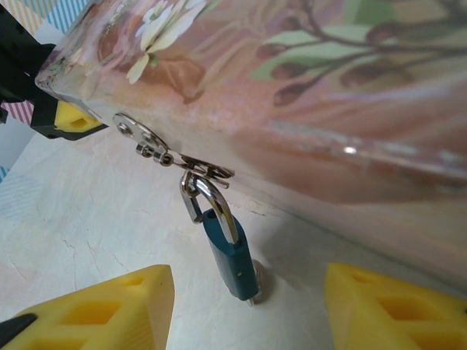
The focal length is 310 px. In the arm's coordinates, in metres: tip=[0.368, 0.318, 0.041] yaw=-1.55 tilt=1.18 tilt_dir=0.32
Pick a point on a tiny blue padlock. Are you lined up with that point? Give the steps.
Tiny blue padlock: pixel (234, 255)
Where the gripper would land if lowered straight down: (295, 297)
Offset right in the image: about -0.006 m
Offset up in the image: about 0.009 m
Image right, in the arm's axes = (cos(yaw), sin(yaw)) = (cos(-1.55), sin(-1.55)) = (0.021, -1.000)
Image up, in the arm's axes = (-sin(yaw), cos(yaw)) = (1.000, 0.021)
Move = offset right * image right + offset up * image up = -0.006 * (0.021, -1.000) + 0.009 * (1.000, 0.021) = (0.009, 0.006) m
New position = tip + move = (0.368, 0.318) + (0.009, 0.006) = (0.377, 0.324) m
Length of the move = sqrt(0.009^2 + 0.006^2) = 0.011 m
Lined up (within 0.02 m)? 0.011 < 0.02, so yes
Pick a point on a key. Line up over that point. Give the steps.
Key: pixel (254, 278)
Where the gripper would land if lowered straight down: (295, 297)
Offset right in the image: about -0.009 m
Offset up in the image: about 0.006 m
Image right, in the arm's axes = (cos(yaw), sin(yaw)) = (cos(-1.55), sin(-1.55)) = (0.021, -1.000)
Image up, in the arm's axes = (-sin(yaw), cos(yaw)) = (1.000, 0.021)
Move = offset right * image right + offset up * image up = -0.009 * (0.021, -1.000) + 0.006 * (1.000, 0.021) = (0.006, 0.009) m
New position = tip + move = (0.368, 0.318) + (0.006, 0.009) = (0.374, 0.327) m
Length of the move = sqrt(0.006^2 + 0.009^2) = 0.011 m
Already lined up (within 0.02 m)? 0.011 < 0.02, so yes
